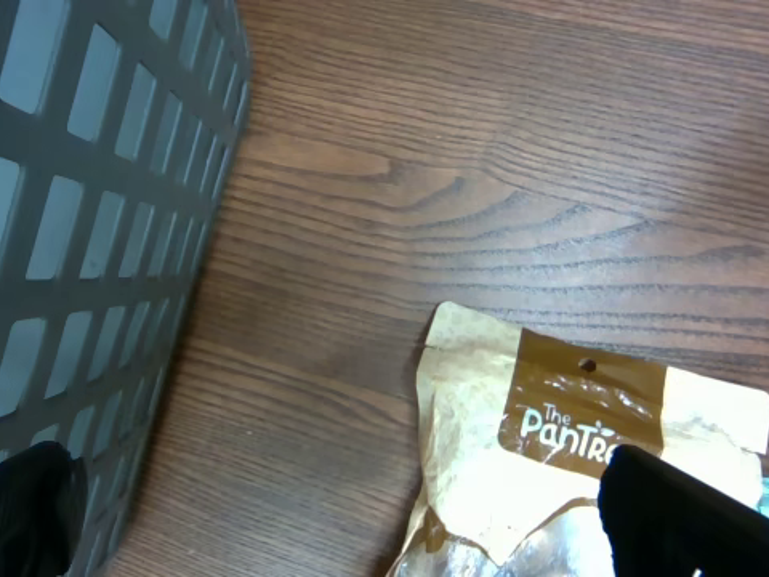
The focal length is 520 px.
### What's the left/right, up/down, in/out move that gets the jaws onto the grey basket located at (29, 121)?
Left: 63 millimeters, up: 56 millimeters, forward: 46 millimeters.

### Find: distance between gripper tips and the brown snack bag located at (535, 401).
Approx. 177 millimeters.

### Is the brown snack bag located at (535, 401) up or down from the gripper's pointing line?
Down.

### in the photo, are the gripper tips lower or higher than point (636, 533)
Higher.

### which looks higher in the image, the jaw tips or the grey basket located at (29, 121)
The grey basket located at (29, 121).

